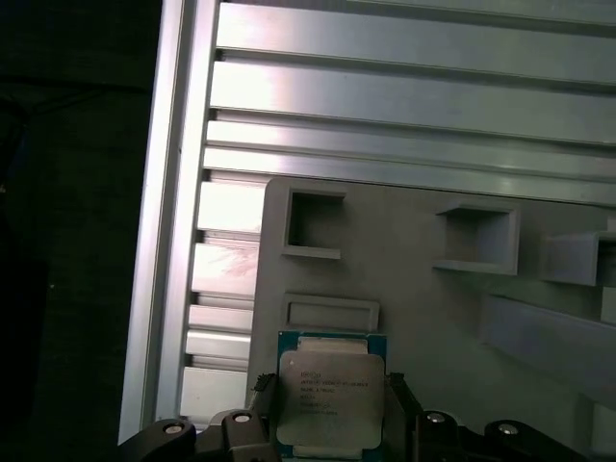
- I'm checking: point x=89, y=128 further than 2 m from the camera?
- No.
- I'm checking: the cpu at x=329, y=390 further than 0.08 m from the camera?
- Yes.
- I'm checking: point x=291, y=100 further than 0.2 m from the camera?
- Yes.
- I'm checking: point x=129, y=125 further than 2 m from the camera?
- No.
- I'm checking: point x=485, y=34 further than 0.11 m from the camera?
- Yes.
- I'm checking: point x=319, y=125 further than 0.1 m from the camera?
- Yes.
